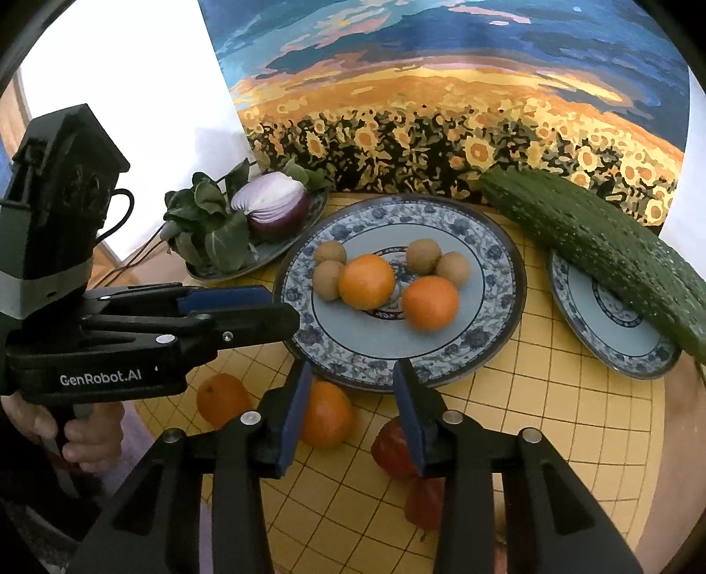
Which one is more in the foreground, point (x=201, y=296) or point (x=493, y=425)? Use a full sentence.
In the depth comparison of point (x=201, y=296) and point (x=493, y=425), the closer one is point (x=493, y=425).

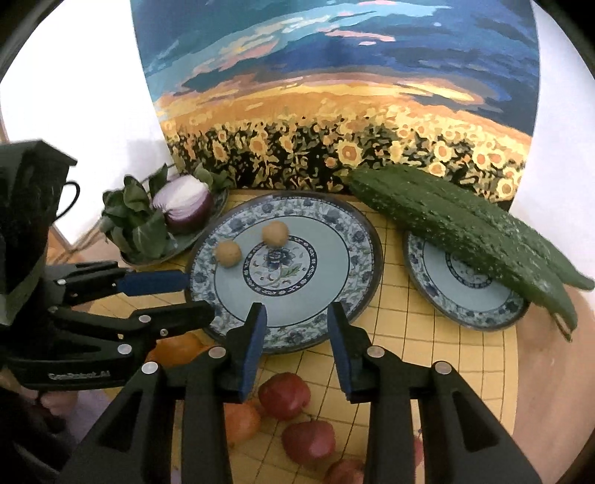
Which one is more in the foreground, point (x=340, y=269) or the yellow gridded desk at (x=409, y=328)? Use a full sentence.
In the depth comparison of point (x=340, y=269) and the yellow gridded desk at (x=409, y=328), the closer one is the yellow gridded desk at (x=409, y=328).

